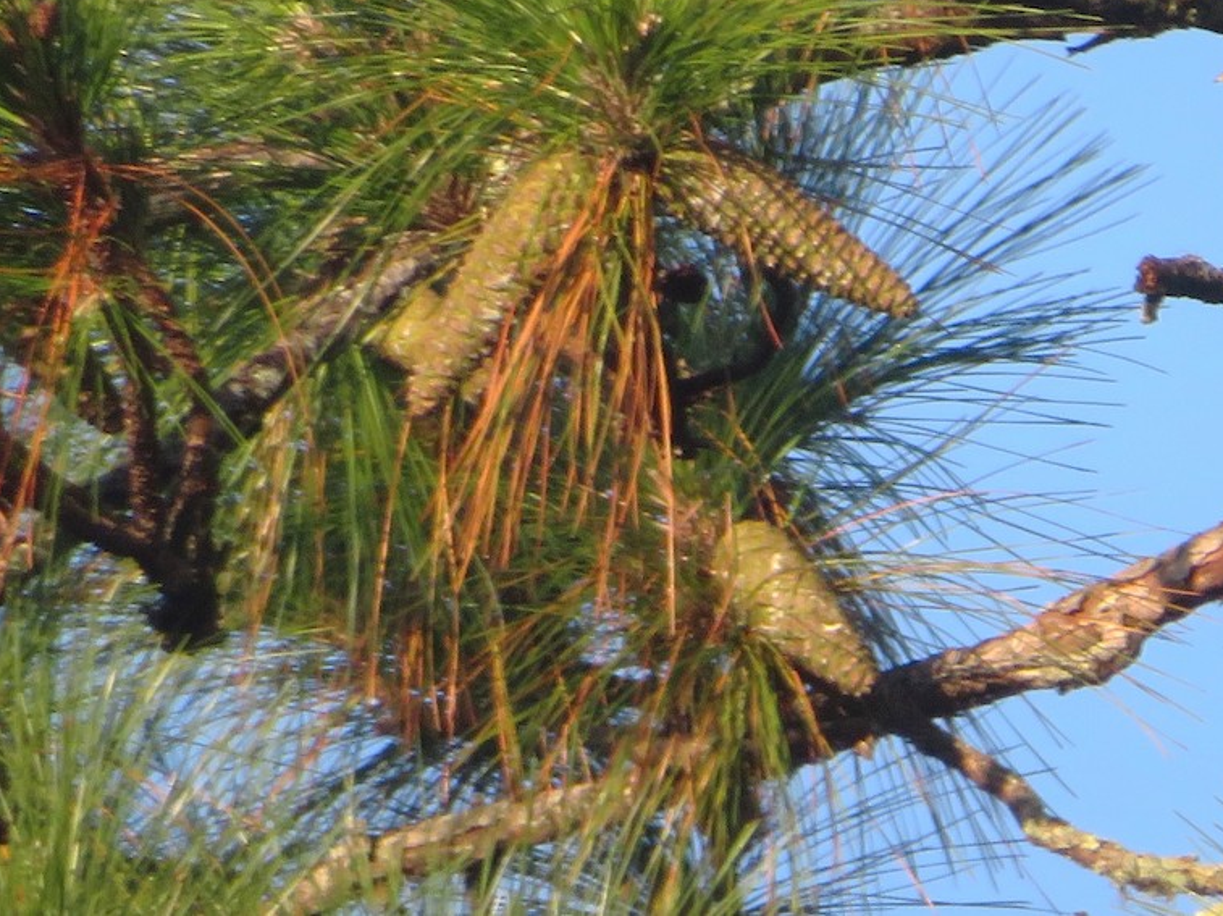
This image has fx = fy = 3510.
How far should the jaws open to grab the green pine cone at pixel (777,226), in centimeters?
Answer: 4.4 cm
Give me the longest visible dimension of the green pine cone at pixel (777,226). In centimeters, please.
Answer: 15.1 cm
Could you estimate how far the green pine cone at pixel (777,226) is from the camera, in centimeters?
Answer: 180.7 cm
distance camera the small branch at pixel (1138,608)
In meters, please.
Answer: 2.025 m
